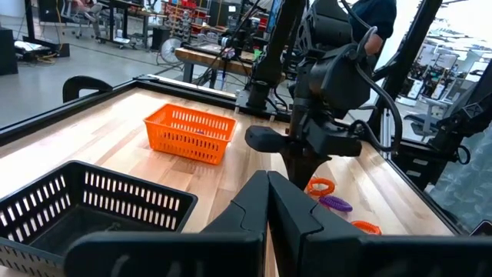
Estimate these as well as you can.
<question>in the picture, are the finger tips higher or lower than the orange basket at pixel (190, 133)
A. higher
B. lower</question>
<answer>B</answer>
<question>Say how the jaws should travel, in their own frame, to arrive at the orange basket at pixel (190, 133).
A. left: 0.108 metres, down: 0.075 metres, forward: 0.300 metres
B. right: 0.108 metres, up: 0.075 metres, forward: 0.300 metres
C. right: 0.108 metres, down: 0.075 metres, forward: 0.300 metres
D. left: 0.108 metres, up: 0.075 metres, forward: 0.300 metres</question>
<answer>A</answer>
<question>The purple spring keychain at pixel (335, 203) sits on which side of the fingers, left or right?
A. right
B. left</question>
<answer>A</answer>
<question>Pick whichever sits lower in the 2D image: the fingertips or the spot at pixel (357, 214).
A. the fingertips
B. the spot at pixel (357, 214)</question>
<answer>B</answer>
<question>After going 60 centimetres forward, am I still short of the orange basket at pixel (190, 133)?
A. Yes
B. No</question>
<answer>B</answer>
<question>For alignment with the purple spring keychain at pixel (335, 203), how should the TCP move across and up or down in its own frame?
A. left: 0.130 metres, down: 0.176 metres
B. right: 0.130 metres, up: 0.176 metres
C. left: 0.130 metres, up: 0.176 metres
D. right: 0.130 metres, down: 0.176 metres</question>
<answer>D</answer>
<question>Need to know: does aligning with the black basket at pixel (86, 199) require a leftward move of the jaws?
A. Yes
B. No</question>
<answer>A</answer>
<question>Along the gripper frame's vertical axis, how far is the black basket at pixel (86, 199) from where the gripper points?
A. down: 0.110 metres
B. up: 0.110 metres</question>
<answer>A</answer>
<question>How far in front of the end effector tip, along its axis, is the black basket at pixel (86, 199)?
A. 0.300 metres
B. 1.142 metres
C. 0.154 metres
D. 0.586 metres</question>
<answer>C</answer>
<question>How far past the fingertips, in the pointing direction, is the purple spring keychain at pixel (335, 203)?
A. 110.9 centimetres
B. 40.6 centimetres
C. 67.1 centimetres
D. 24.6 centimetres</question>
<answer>D</answer>
